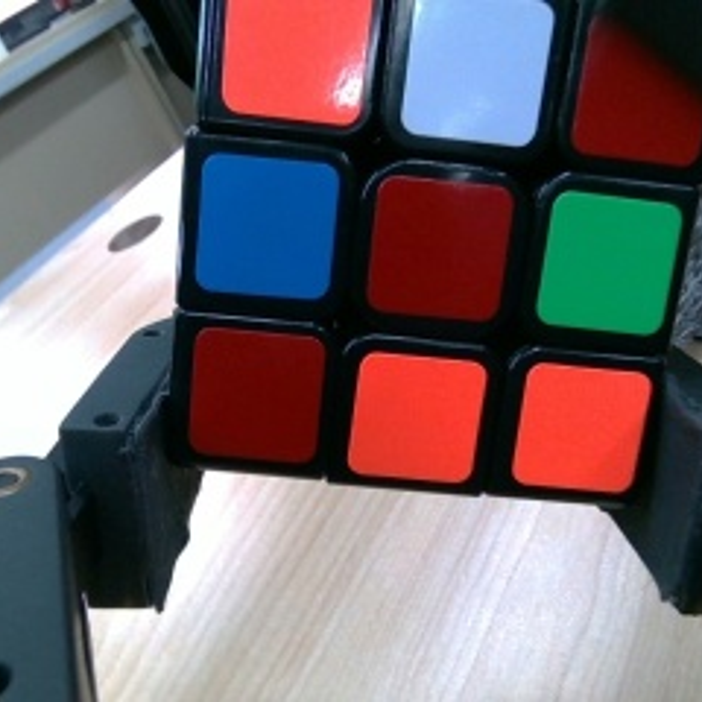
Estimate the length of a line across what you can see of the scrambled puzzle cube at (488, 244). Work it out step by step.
Real size ≈ 6.0 cm
Endpoints: (183, 218), (681, 261)
Size in pixels = sqrt((681 - 183)^2 + (261 - 218)^2) = 500 px
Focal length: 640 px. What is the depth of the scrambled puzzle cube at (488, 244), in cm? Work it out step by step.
Depth = focal length * real size / size in pixels = 640 * 6.0 / 500 = 7.7 cm
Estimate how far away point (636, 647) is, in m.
0.151
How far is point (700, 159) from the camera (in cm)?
7.2
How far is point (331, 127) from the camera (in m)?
0.074
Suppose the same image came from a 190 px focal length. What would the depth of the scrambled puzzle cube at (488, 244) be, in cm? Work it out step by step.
Depth = focal length * real size / size in pixels = 190 * 6.0 / 500 = 2.3 cm
